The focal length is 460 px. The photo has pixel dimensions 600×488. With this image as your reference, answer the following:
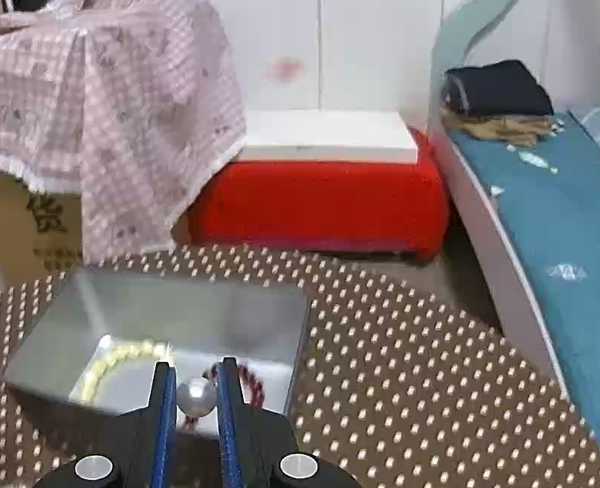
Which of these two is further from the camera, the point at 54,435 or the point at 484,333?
the point at 484,333

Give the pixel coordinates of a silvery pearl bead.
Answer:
(197, 396)

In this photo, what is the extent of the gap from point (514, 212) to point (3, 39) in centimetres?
117.7

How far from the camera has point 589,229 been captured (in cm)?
93.4

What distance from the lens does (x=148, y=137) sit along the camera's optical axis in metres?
0.904

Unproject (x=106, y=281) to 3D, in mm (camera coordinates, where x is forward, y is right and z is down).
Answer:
(260, -115, 22)

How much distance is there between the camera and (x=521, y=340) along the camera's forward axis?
819mm

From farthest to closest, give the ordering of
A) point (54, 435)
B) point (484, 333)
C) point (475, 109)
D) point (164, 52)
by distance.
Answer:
point (475, 109) > point (164, 52) > point (484, 333) > point (54, 435)

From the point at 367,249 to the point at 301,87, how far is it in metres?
0.575

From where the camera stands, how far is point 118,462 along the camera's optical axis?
73mm

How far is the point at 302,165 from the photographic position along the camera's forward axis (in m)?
1.289

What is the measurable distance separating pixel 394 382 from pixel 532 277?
680mm

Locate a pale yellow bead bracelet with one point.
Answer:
(118,359)

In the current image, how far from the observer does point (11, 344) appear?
28.9 cm

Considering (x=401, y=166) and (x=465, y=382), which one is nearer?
(x=465, y=382)

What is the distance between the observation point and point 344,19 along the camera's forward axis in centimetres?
137.1

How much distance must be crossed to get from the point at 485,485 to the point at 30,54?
0.897 metres

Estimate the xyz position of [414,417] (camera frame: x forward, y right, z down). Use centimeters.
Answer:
(25.9, 7.2, 10.0)

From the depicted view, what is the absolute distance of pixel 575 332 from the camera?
691 millimetres
